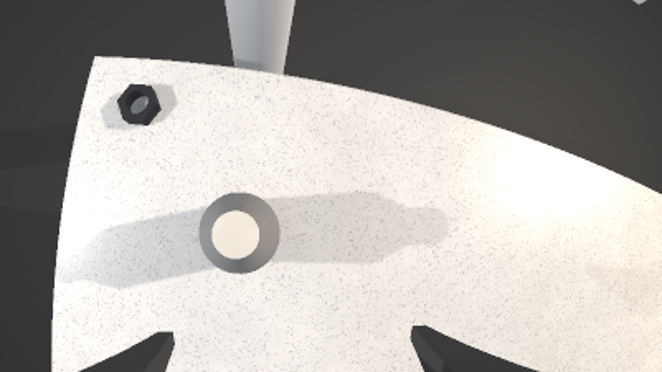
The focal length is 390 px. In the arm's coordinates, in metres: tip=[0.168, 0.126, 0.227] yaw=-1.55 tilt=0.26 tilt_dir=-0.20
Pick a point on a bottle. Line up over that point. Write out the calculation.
Bottle: pixel (240, 233)
Going straight down, the gripper lands at: (271, 262)
Error right in the picture ≈ -0.022 m
Error up in the picture ≈ 0.033 m
Picture right, in the arm's axes = (cos(yaw), sin(yaw)) = (cos(-1.55), sin(-1.55)) = (0.021, -1.000)
Picture up, in the arm's axes = (-sin(yaw), cos(yaw)) = (1.000, 0.021)
Move = error right × picture right + error up × picture up = -0.022 × (0.021, -1.000) + 0.033 × (1.000, 0.021) = (0.033, 0.023) m
Target = tip + move = (0.168, 0.126) + (0.033, 0.023) = (0.201, 0.149) m
Length of the move = √(0.033² + 0.023²) = 0.040 m
Lined up before moving (within 0.02 m)? 0.040 ≥ 0.02, so no
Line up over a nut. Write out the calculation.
Nut: pixel (132, 98)
Going straight down, the gripper lands at: (271, 262)
Error right in the picture ≈ -0.141 m
Error up in the picture ≈ 0.175 m
Picture right, in the arm's axes = (cos(yaw), sin(yaw)) = (cos(-1.55), sin(-1.55)) = (0.021, -1.000)
Picture up, in the arm's axes = (-sin(yaw), cos(yaw)) = (1.000, 0.021)
Move = error right × picture right + error up × picture up = -0.141 × (0.021, -1.000) + 0.175 × (1.000, 0.021) = (0.172, 0.145) m
Target = tip + move = (0.168, 0.126) + (0.172, 0.145) = (0.340, 0.271) m
Length of the move = √(0.172² + 0.145²) = 0.225 m
Lined up before moving (within 0.02 m)? 0.225 ≥ 0.02, so no
